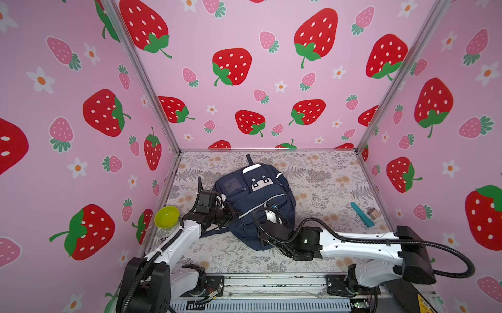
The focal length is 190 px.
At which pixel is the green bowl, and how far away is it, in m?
(164, 216), 0.921 m
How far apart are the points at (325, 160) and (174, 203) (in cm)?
91.7
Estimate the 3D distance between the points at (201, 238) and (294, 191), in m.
0.527
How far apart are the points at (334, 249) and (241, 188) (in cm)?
57.4
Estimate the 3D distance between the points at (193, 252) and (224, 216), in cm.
25.4
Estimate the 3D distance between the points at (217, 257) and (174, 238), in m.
0.387
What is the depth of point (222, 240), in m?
0.877
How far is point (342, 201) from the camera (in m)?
1.007
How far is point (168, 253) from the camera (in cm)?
46.5
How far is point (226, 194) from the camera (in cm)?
95.8
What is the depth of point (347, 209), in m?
0.975
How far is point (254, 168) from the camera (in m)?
1.069
